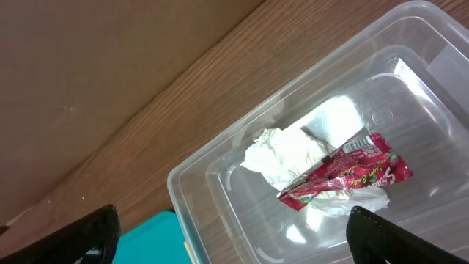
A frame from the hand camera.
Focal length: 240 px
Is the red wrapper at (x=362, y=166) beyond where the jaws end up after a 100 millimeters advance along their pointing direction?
yes

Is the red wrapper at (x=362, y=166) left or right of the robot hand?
right

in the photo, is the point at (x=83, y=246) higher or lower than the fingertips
lower

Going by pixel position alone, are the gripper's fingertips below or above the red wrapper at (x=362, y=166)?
below

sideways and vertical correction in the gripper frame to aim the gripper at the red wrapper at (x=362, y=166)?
135 millimeters right, 65 millimeters down

